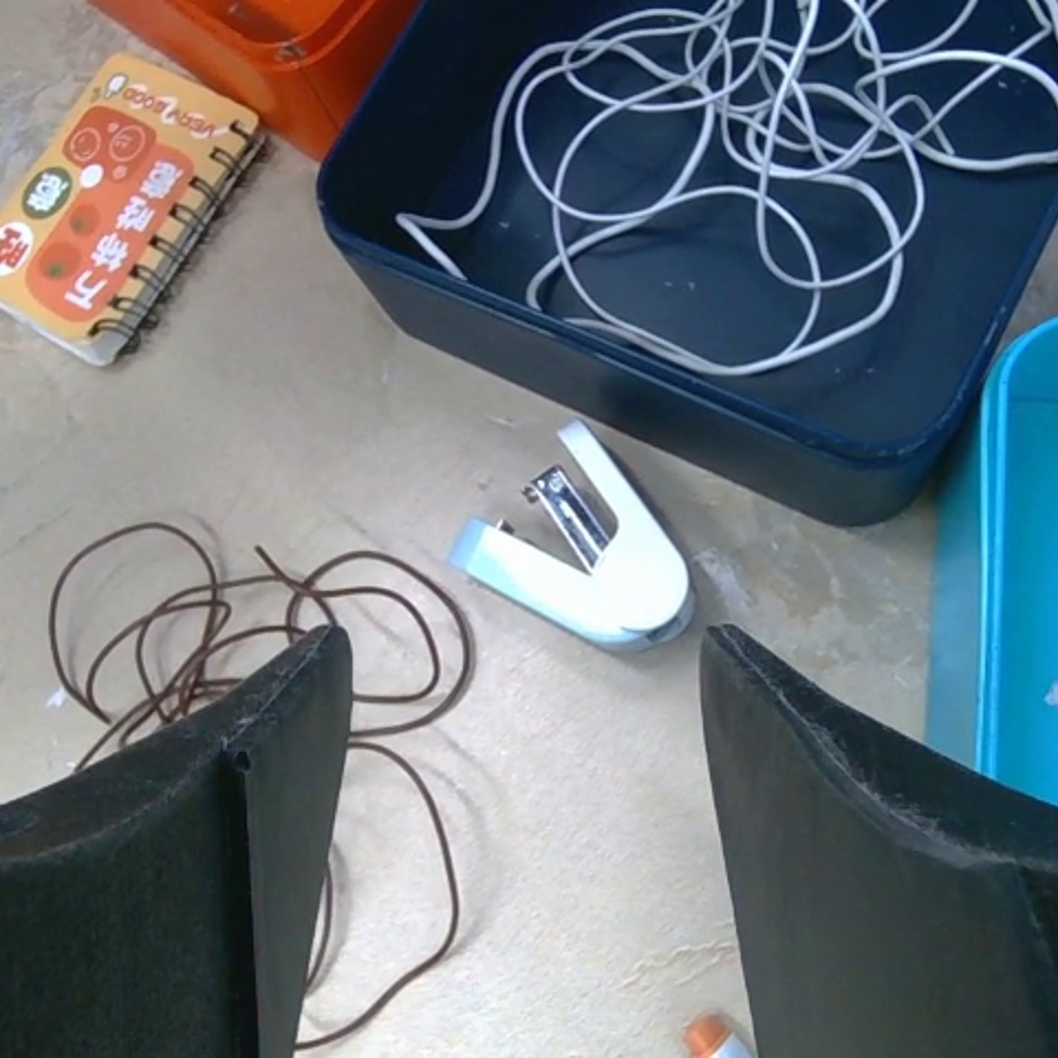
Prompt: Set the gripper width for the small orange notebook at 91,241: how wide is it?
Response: Somewhere near 106 mm.

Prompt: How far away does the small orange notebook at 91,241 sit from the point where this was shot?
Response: Somewhere near 340 mm.

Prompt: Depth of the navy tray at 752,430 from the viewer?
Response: I'd estimate 233 mm.

